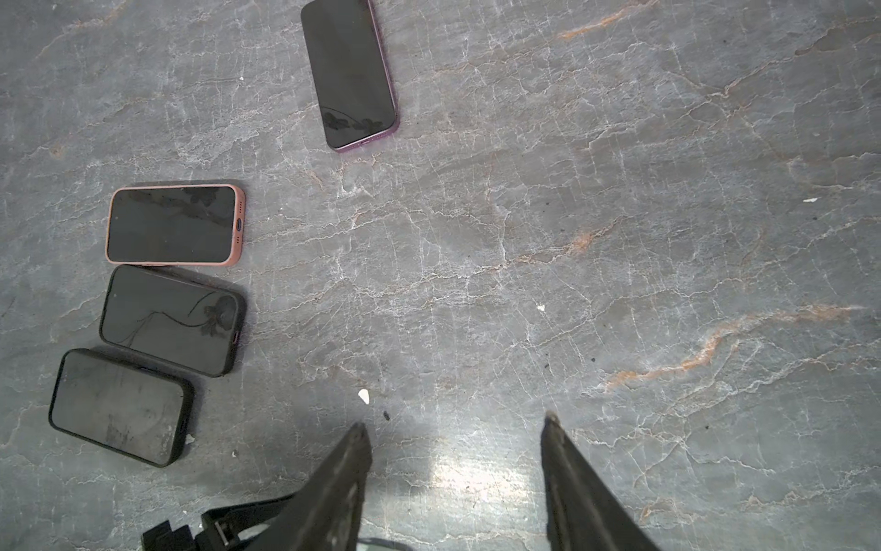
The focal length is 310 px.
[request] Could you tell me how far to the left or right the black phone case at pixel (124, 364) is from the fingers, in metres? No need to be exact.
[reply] Left 0.32 m.
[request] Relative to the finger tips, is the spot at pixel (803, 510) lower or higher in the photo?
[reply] Lower.
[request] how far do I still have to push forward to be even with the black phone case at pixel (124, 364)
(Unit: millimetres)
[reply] 171 mm.
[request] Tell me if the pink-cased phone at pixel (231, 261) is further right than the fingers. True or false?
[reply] False.
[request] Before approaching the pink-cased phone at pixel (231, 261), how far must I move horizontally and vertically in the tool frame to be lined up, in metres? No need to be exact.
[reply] Left 0.21 m, down 0.04 m.
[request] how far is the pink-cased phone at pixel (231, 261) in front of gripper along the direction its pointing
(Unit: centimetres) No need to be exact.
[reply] 20 cm.
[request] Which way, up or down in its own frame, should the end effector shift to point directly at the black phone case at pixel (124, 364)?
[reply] Down.
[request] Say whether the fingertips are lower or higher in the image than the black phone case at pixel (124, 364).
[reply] Lower.
